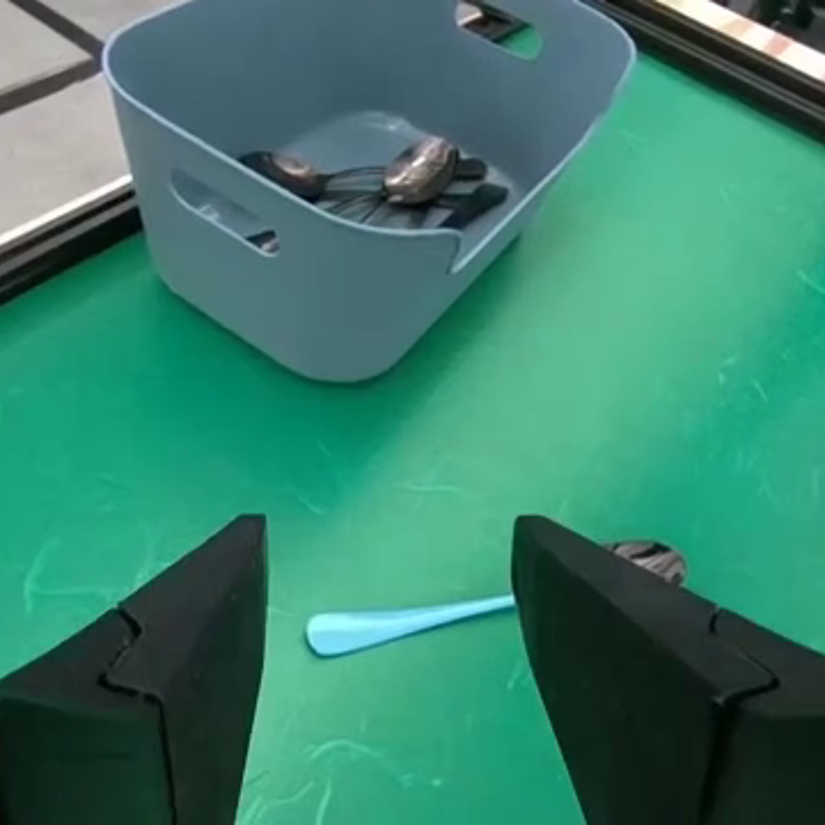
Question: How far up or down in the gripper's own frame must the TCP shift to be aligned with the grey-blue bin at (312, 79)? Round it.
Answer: Up by 10 cm.

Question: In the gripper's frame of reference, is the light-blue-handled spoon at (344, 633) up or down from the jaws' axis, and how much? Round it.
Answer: Down by 13 cm.

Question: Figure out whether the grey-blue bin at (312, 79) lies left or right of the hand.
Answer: Left.

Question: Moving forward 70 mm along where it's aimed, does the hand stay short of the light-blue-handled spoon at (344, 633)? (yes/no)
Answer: Yes.

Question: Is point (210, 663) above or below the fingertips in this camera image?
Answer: Below.

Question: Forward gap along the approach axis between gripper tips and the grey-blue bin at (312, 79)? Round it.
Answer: 42 cm.

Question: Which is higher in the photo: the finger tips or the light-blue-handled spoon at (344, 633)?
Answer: The finger tips.

